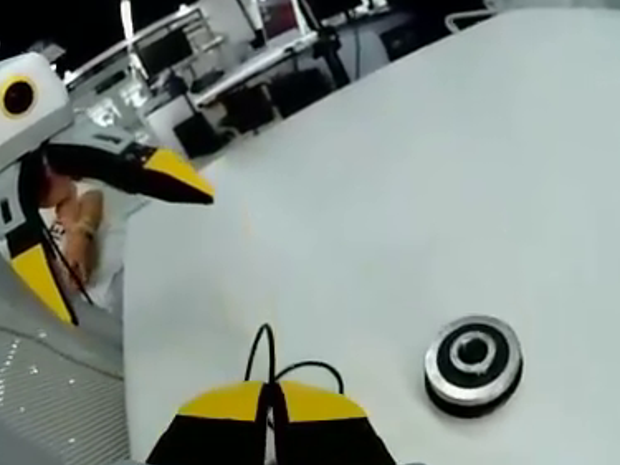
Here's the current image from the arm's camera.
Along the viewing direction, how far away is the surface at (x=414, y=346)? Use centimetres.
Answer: Around 16.2 centimetres.
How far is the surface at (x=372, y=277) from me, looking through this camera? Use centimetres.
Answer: About 21.2 centimetres from the camera.
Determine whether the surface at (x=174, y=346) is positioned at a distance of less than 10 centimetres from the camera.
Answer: no
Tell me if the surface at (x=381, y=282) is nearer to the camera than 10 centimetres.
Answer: no
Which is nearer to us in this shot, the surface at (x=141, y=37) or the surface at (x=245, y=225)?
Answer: The surface at (x=245, y=225) is closer to the camera.
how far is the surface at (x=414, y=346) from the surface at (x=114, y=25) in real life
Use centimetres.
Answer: About 504.1 centimetres.
